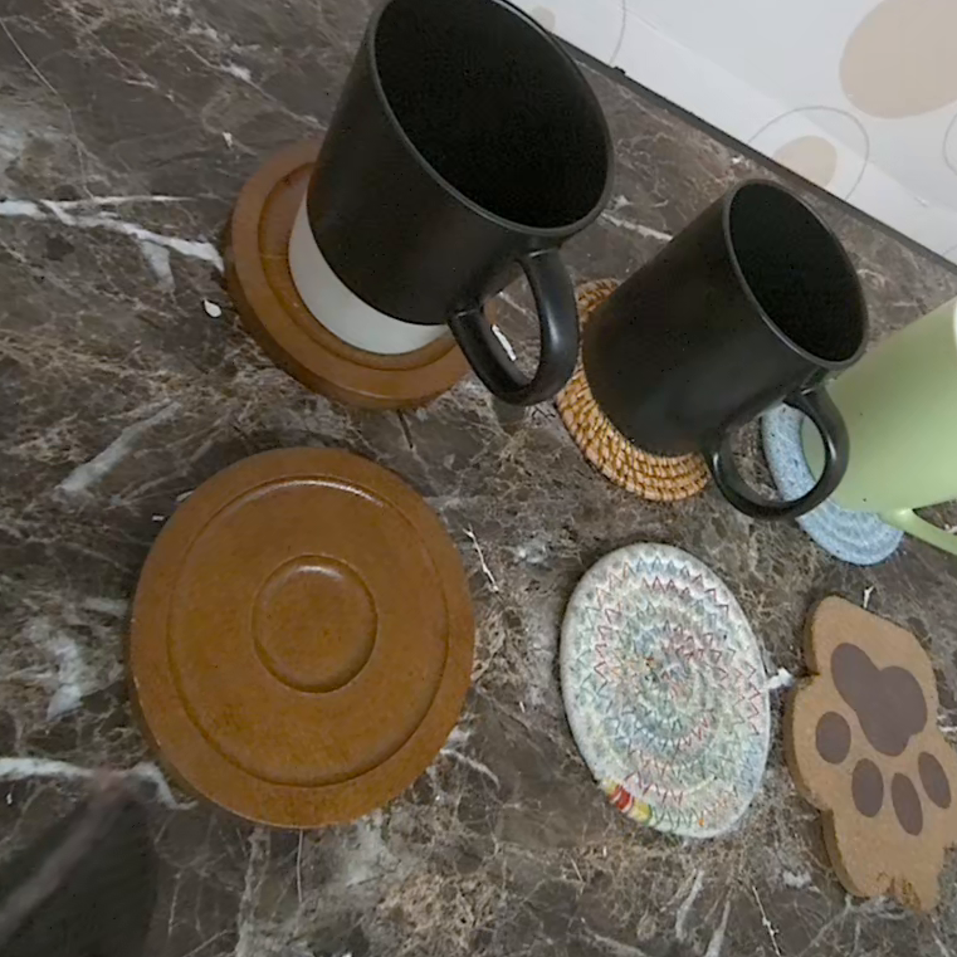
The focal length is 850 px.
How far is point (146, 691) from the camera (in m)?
0.232
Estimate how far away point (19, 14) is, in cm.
30.3
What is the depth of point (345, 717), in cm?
26.1
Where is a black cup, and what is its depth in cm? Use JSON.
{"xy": [722, 336], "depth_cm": 32.4}
